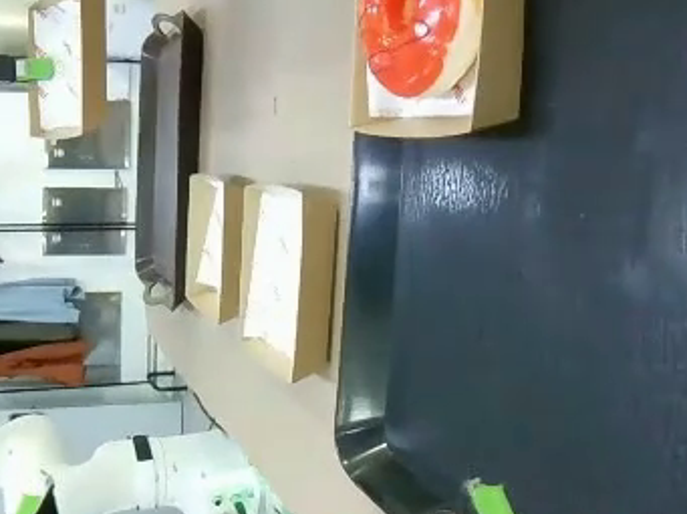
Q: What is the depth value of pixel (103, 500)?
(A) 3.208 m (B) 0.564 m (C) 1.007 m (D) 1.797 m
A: C
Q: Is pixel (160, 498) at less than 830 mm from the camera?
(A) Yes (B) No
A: B
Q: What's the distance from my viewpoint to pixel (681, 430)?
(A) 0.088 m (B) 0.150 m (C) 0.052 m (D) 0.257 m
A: D
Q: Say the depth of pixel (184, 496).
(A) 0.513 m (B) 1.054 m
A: B
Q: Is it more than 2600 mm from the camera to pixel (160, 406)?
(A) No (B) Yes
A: B
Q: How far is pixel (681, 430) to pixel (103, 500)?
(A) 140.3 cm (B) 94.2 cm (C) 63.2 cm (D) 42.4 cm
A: B
